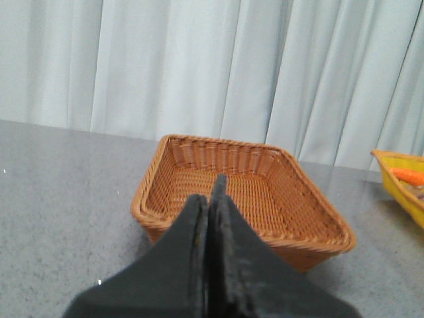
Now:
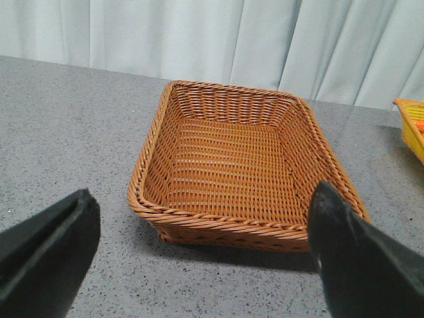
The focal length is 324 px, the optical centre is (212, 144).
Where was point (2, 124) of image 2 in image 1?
[7, 170]
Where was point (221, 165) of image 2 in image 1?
hidden
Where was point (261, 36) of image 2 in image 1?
[246, 103]
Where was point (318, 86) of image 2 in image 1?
[299, 147]
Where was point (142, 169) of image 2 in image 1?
[143, 192]
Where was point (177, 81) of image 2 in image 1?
[172, 135]
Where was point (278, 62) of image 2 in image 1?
[262, 126]
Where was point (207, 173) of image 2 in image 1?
hidden
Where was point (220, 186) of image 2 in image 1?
hidden
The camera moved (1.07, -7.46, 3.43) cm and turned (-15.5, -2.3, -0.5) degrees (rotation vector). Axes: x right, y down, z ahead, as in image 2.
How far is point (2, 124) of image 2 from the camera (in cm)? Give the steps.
Match in image 1: (7, 170)
Lens distortion: small
With the camera's turn undone = (7, 170) rotated by (15.5, 2.3, 0.5) degrees = (22, 80)
Parallax in y = 80 - 124 = -44 px
Pixels from centre = 80 - 144 = -64 px
Depth = (focal length * move down - pixels from centre * move ahead) / parallax = (324 * (-7.46) - (-64) * 3.43) / (-44) = (-2417.04 - (-219.52)) / (-44) = -2197.52 / (-44) = 49.9 cm
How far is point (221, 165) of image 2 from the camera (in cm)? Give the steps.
Match in image 1: hidden, so can't triangulate
Depth ~ 46.9 cm
